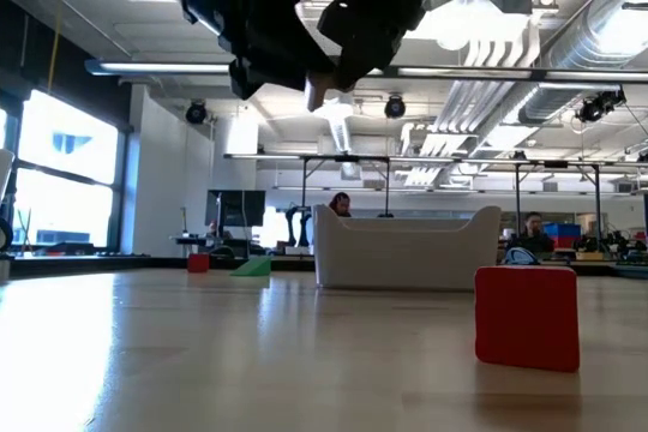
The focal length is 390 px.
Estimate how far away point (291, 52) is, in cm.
34.4
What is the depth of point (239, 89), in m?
0.427
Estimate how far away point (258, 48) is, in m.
0.386
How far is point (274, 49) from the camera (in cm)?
34.6
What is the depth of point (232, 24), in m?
0.364
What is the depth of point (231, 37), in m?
0.369
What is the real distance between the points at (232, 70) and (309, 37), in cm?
10.6
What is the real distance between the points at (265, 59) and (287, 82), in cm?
3.0
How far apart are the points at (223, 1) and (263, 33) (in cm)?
4.9
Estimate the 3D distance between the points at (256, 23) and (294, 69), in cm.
6.5
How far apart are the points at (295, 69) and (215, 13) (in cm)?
8.2
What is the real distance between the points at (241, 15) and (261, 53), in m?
0.049
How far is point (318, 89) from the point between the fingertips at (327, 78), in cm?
1.5
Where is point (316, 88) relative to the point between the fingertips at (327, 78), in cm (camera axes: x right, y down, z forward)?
-1.2, 0.6, 0.9
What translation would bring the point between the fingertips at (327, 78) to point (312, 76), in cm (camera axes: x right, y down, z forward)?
-1.5, -0.6, 1.0
